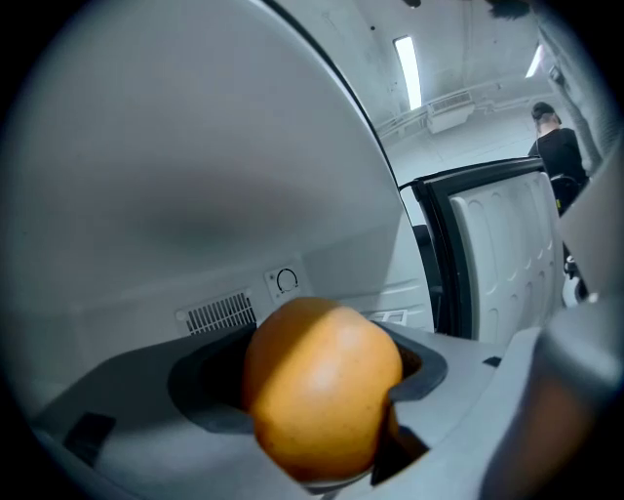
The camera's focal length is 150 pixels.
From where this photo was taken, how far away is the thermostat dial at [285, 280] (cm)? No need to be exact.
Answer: 26 centimeters
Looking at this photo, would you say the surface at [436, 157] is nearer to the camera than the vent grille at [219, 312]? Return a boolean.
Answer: false
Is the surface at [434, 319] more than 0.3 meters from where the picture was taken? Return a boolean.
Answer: false
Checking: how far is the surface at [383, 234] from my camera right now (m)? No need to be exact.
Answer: 0.20 meters
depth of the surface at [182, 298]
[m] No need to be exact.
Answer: 0.13 meters
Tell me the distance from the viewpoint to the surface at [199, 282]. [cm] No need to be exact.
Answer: 15 centimeters
